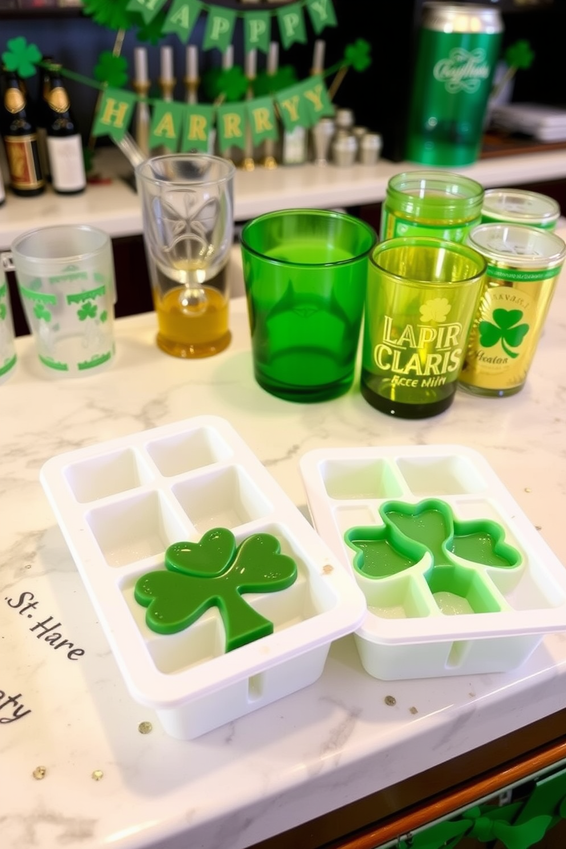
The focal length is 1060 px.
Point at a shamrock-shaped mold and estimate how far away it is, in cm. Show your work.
Position in the image: (435, 554)
Edges: (346, 534), (517, 565)
Span in the image = sqrt((517 - 346)^2 + (565 - 534)^2) = 174 px
Real span: about 9.4 cm
Depth = focal length * real span / span in the image = 1060 * 9.4 / 174 = 57.3 cm
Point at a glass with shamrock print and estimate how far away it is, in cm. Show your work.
Position in the image: (188, 249)
Edges: (183, 154), (193, 356)
Span in the image = sqrt((193 - 183)^2 + (356 - 154)^2) = 202 px
Real span: about 14.7 cm
Depth = focal length * real span / span in the image = 1060 * 14.7 / 202 = 77.1 cm
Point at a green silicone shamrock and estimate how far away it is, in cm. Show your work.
Position in the image: (215, 584)
Edges: (137, 601), (295, 565)
Span in the image = sqrt((295 - 137)^2 + (601 - 565)^2) = 162 px
Real span: about 8.2 cm
Depth = focal length * real span / span in the image = 1060 * 8.2 / 162 = 53.7 cm
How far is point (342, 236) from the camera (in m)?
0.742
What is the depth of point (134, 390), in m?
0.746
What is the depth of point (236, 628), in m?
0.514
